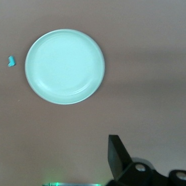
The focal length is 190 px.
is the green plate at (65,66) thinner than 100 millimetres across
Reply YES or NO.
NO

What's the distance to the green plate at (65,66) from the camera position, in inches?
Somewhere near 20.2 inches.

